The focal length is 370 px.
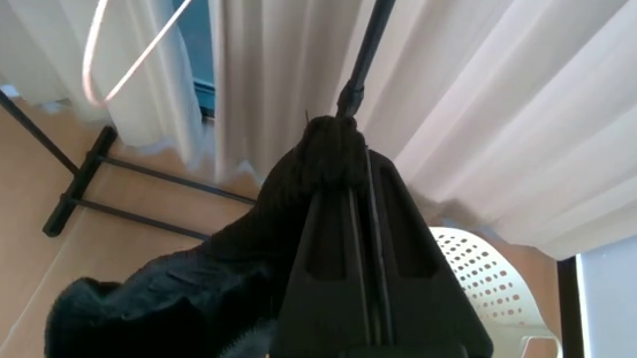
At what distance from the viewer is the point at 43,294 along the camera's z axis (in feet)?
3.489

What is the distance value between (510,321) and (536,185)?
15.21 inches

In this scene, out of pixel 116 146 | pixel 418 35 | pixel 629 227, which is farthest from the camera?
pixel 116 146

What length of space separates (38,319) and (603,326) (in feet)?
5.573

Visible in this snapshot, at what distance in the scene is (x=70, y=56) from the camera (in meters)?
1.047

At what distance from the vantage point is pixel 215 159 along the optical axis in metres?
1.315

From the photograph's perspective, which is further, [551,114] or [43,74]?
[43,74]

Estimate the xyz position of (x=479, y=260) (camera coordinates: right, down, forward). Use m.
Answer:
(0.466, 0.236, 1.059)

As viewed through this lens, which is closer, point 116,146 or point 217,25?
point 217,25

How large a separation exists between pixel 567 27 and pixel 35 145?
5.058 feet

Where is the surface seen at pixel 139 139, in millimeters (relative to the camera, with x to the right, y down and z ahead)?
(-625, -137, 1305)

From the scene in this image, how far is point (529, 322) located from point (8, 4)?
162.5cm

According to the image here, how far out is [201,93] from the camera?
1.184 metres

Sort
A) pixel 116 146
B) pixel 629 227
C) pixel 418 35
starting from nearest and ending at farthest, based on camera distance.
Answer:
1. pixel 418 35
2. pixel 629 227
3. pixel 116 146

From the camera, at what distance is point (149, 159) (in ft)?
4.367

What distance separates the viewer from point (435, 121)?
0.929m

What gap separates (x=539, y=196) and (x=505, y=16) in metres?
0.630

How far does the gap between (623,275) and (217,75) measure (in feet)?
4.457

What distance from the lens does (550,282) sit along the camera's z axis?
1330mm

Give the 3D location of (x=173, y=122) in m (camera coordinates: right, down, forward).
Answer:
(-0.451, -0.176, 1.159)

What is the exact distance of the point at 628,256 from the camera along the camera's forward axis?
1.125 metres

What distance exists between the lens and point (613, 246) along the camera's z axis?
118.9 cm

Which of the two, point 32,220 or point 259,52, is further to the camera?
point 32,220
